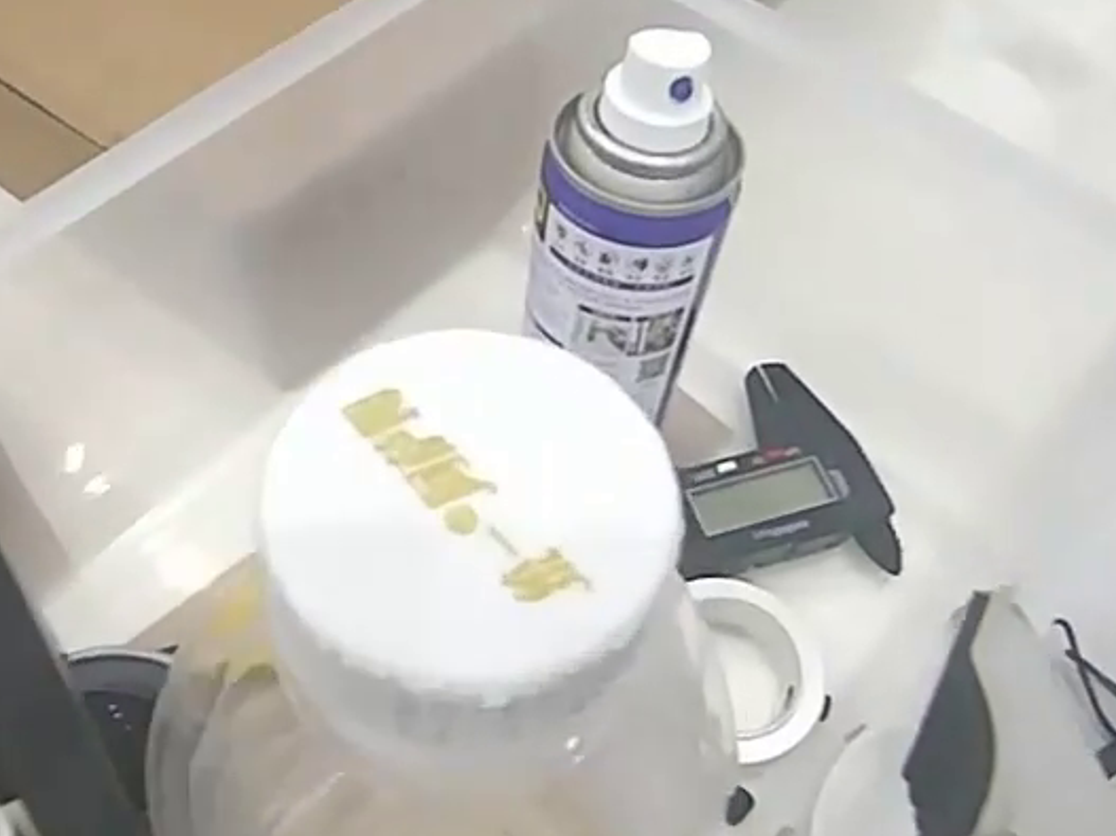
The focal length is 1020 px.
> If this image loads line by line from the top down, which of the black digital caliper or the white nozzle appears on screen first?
The white nozzle
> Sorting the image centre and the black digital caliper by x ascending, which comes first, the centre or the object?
The centre
